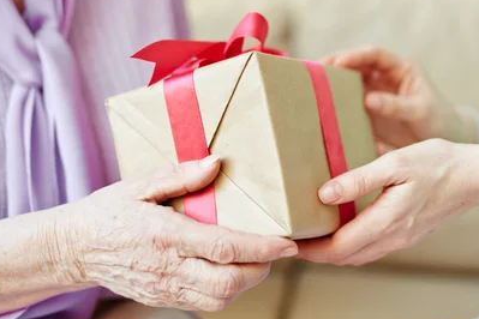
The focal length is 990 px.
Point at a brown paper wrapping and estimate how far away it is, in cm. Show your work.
Location: (253, 142)
Endpoints: (109, 118), (371, 158)
Size in the image = √((371 - 109)² + (158 - 118)²) = 265 px
Real size ≈ 19.2 cm
Depth = focal length · real size / size in the image = 990 · 19.2 / 265 = 71.7 cm
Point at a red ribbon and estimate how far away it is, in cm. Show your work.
Location: (190, 112)
Endpoints: (137, 52), (353, 203)
Size in the image = √((353 - 137)² + (203 - 52)²) = 264 px
Real size ≈ 20.2 cm
Depth = focal length · real size / size in the image = 990 · 20.2 / 264 = 75.8 cm
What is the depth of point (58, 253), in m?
0.746
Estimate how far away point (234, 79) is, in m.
0.703
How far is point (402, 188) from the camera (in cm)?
75.9
